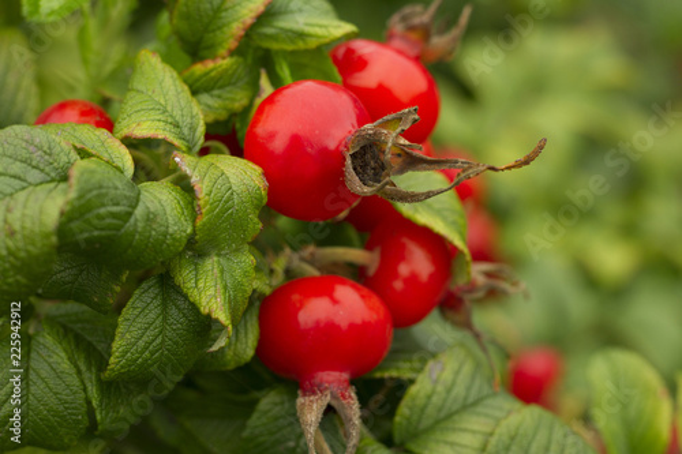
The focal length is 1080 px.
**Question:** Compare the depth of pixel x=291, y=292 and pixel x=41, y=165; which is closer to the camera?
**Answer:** pixel x=41, y=165

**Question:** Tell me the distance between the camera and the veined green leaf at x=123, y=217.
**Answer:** 17.7 cm

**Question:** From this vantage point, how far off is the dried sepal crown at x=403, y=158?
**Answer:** 19.9 cm

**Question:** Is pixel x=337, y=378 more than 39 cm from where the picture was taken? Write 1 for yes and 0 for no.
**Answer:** 0

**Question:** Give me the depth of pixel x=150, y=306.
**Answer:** 19.1 cm

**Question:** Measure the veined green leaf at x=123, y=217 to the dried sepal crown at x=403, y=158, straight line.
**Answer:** 5.3 cm

